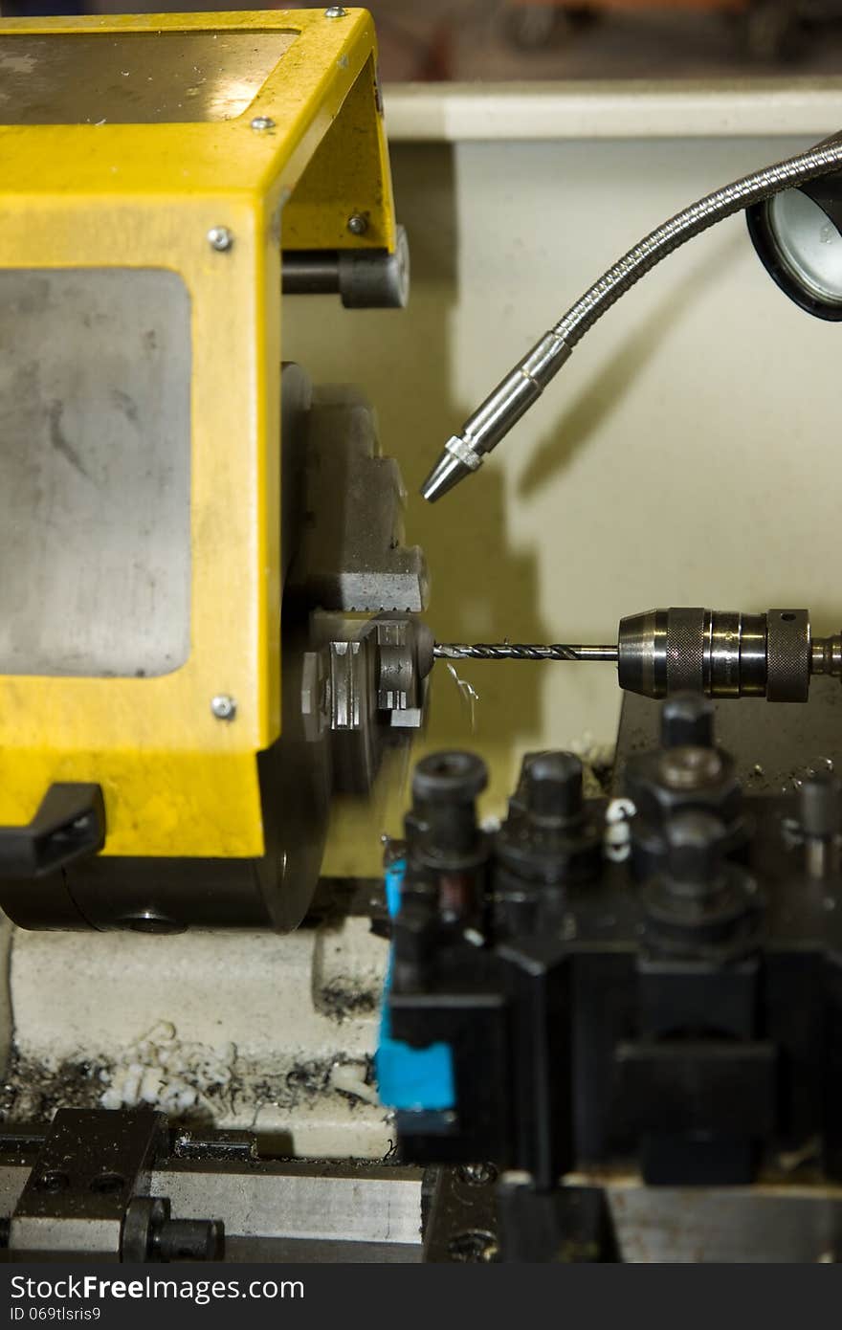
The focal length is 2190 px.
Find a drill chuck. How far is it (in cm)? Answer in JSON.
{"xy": [719, 653], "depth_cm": 109.3}
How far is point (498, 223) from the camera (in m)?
1.439
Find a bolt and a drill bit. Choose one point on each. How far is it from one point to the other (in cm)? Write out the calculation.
Bolt: pixel (695, 854), depth ≈ 80.3 cm
Drill bit: pixel (521, 652), depth ≈ 117.4 cm
Offset across the image ≈ 8.9 cm
Depth offset = 117.4 - 80.3 = 37.1 cm
Total distance = √(offset across the image² + depth offset²) = √(8.9² + 37.1²) = 38.2 cm
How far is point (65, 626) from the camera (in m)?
0.927
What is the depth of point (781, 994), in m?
0.822
